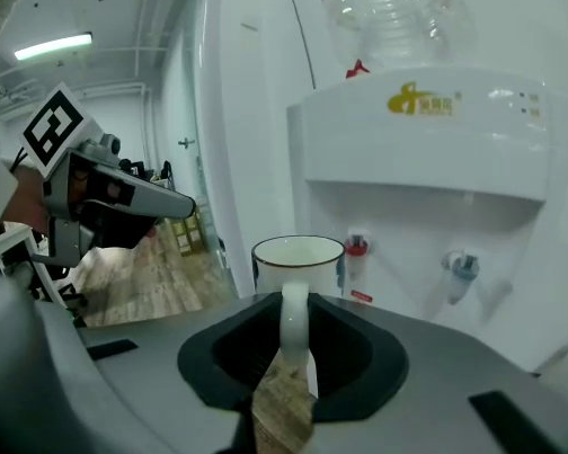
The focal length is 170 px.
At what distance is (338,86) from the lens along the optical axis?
0.131 m

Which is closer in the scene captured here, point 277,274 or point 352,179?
point 277,274

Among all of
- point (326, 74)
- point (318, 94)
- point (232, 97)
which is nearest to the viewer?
point (318, 94)

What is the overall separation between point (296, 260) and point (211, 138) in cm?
60.5

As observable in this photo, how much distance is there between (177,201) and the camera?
153 millimetres

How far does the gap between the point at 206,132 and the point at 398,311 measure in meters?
0.720

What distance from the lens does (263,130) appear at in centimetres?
65.1

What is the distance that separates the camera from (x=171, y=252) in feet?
5.524

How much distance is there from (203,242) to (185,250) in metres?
0.200

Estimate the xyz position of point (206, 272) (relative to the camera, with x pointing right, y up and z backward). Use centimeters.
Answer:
(-62.6, -37.1, -132.0)

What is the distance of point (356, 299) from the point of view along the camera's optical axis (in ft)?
0.804

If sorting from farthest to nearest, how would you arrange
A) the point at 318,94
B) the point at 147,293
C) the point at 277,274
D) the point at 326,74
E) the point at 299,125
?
the point at 147,293 → the point at 326,74 → the point at 299,125 → the point at 318,94 → the point at 277,274

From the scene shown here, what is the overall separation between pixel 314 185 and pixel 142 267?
6.497 ft

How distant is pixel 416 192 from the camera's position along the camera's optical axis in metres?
0.146

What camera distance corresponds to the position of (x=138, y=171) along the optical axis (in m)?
2.766

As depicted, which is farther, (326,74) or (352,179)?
(326,74)

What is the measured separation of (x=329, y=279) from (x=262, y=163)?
667 mm

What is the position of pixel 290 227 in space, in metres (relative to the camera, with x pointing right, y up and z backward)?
(0.028, 0.000, -0.778)

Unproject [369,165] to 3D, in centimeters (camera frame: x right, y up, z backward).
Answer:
(7.9, 5.7, -14.1)

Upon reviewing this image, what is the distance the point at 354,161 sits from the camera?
0.150 meters

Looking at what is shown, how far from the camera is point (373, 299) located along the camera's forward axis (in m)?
0.225

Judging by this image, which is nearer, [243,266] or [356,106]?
[356,106]

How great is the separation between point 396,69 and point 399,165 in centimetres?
8.6
